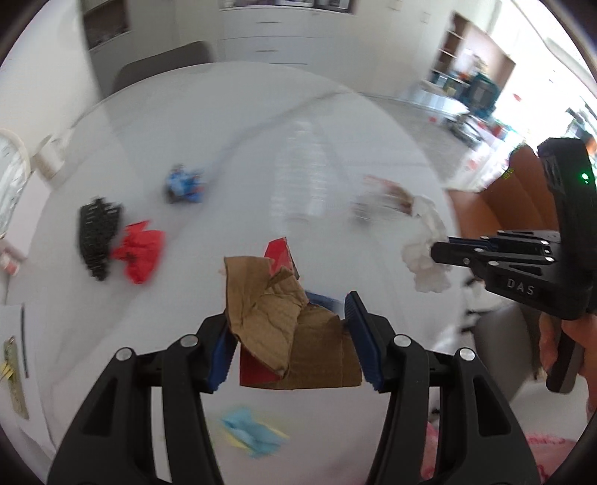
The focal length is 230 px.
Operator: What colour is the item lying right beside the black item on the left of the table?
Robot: Red
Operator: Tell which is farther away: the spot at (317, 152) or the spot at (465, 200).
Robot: The spot at (465, 200) is further.
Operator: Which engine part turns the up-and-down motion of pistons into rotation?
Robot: The crankshaft
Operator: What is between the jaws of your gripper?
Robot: Crumpled brown cardboard
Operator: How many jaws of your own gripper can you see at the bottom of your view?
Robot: You can see two jaws.
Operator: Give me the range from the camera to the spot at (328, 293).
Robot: Depth: 273mm.
